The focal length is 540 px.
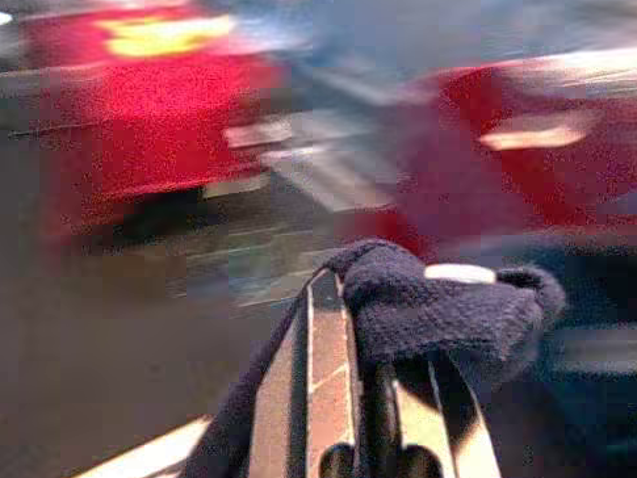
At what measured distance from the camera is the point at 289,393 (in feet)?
0.228

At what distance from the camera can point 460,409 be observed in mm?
71

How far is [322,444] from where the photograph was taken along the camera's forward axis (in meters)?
0.063

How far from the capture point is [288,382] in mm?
71

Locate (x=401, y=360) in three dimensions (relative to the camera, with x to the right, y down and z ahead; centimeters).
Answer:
(1.1, 1.7, 7.5)

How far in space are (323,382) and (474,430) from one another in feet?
0.066

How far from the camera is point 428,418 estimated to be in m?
0.067

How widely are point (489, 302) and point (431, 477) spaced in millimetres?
25

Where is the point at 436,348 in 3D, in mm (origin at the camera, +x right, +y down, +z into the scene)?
(16, 15, 74)

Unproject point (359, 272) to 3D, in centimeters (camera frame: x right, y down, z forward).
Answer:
(0.7, 0.6, 9.0)

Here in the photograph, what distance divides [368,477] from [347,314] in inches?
0.88

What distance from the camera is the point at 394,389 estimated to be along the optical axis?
0.072m

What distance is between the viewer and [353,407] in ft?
0.225

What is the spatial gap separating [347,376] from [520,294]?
2.9cm

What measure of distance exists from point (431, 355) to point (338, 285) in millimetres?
21

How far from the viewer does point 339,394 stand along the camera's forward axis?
0.226ft

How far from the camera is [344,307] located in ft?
0.271
